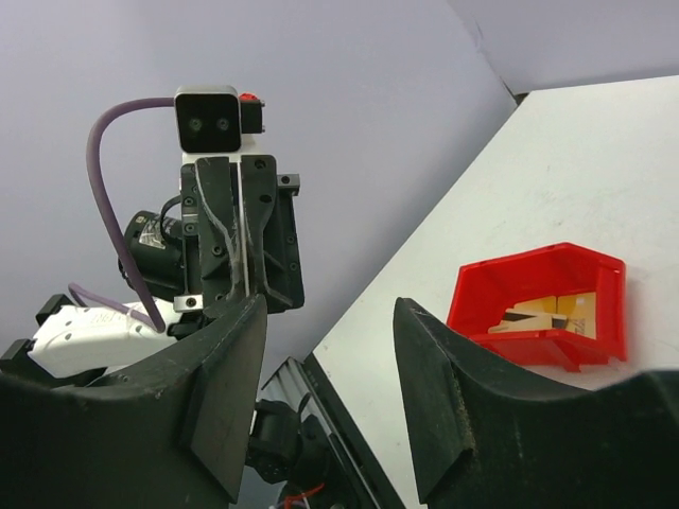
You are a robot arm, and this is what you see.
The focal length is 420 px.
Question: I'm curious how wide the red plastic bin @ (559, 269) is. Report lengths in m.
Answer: approximately 0.181 meters

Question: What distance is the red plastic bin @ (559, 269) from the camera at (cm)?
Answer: approximately 48.1 centimeters

